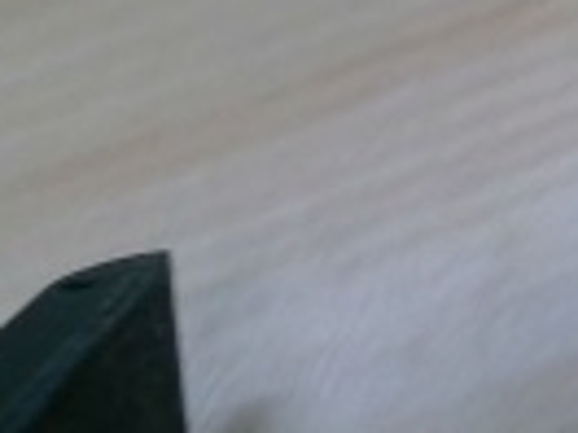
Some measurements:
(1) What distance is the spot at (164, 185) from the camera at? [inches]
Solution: Depth: 5.2 in.
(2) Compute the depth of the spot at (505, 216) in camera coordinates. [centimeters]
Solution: It's roughly 11.8 cm from the lens.
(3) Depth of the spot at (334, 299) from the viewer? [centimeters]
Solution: Looks like 11.7 cm.
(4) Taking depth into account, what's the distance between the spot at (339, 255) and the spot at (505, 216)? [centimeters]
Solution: Looks like 2.2 cm.
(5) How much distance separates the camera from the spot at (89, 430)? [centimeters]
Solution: The depth is 7.8 cm.
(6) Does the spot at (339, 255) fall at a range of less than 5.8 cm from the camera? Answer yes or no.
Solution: No.
